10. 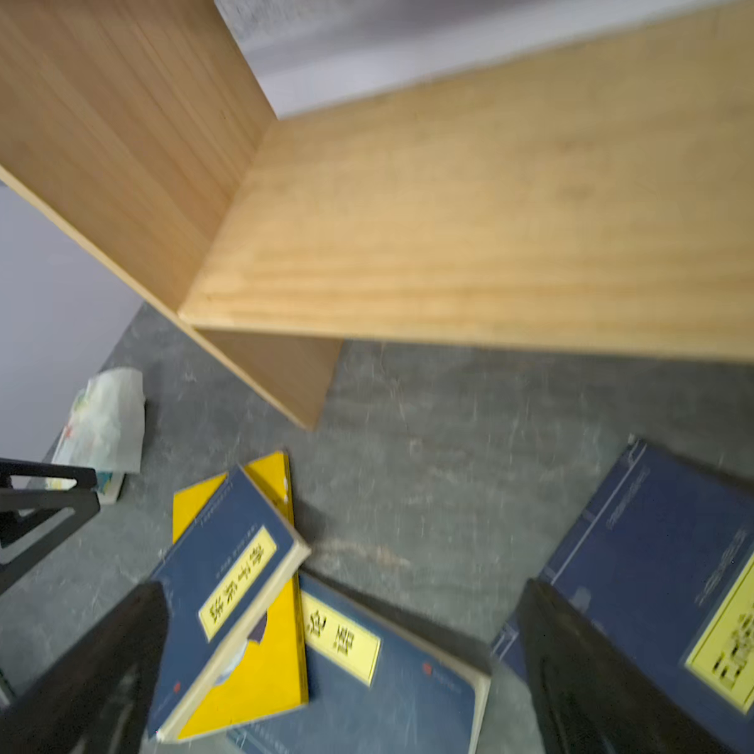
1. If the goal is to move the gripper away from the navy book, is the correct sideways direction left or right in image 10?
Left.
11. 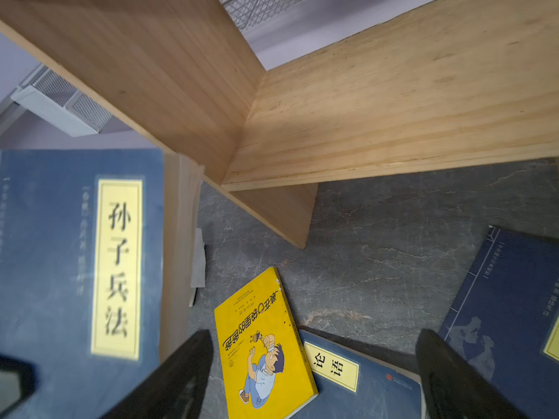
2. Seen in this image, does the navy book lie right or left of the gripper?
Right.
